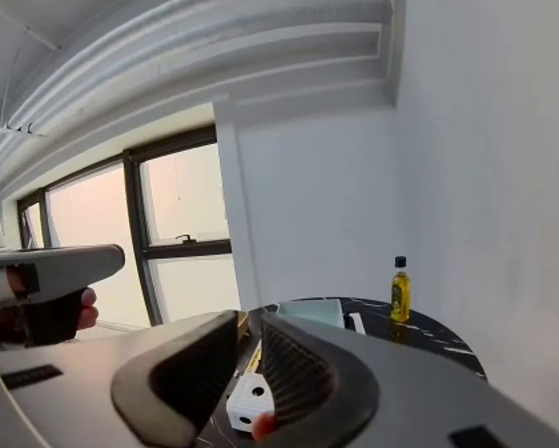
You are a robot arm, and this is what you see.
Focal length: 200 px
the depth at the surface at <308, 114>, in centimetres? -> ~103.6 cm
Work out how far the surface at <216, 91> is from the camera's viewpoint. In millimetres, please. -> ~1027 mm
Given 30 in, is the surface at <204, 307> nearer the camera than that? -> No
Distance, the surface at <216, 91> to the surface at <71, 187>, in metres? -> ~1.980 m
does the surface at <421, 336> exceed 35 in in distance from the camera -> No
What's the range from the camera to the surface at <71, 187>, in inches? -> ~59.2 in
